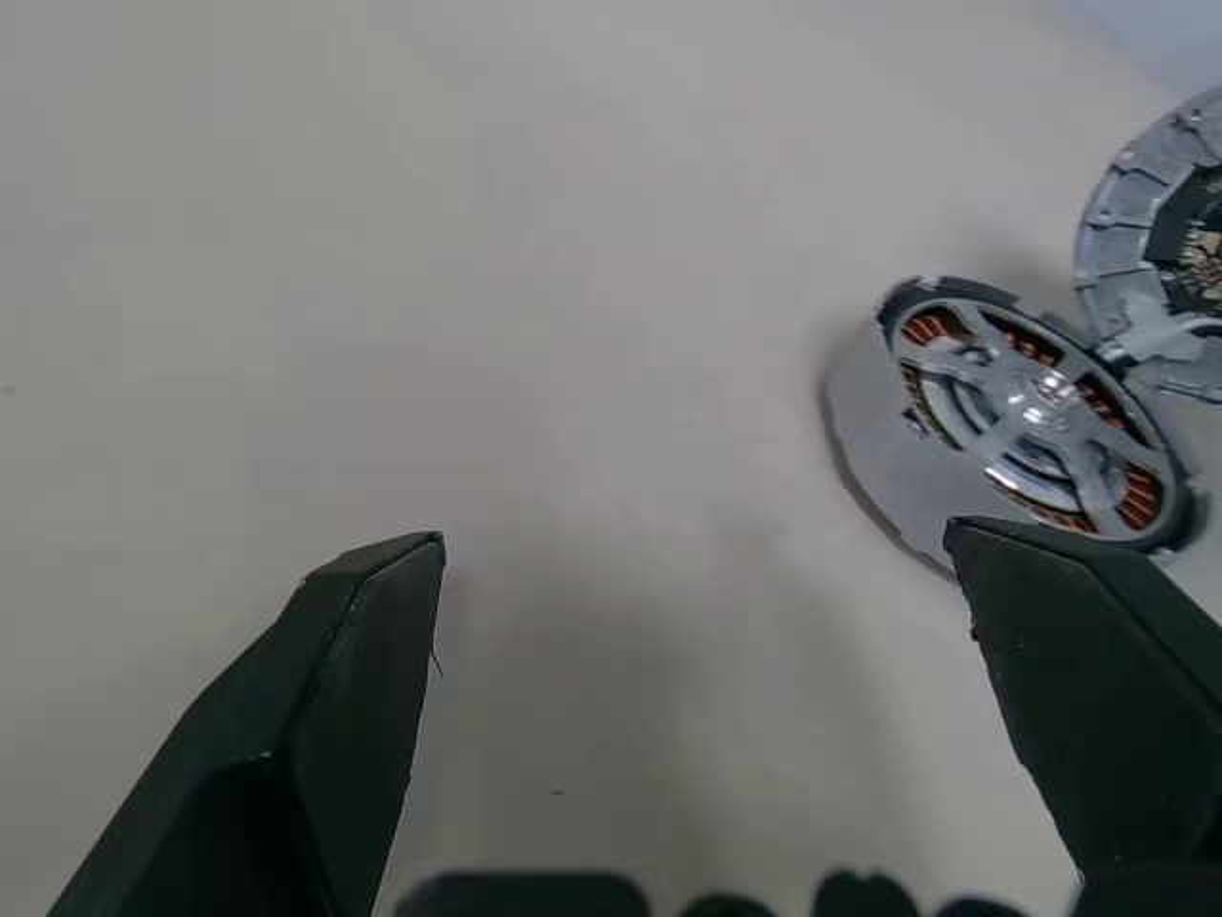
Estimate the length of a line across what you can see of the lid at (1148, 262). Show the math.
Real size ≈ 6.4 cm
Edge pixels: (1148, 128), (1148, 384)
Size in pixels = 384 - 128 = 256 px
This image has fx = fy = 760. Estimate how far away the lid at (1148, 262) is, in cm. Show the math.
Distance = focal length × real size / size in pixels = 760 × 6.4 / 256 = 19.0 cm
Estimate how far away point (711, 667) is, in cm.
13.1
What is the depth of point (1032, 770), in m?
0.085
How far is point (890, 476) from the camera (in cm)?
16.0
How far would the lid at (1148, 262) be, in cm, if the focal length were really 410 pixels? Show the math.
Distance = focal length × real size / size in pixels = 410 × 6.4 / 256 = 10.2 cm
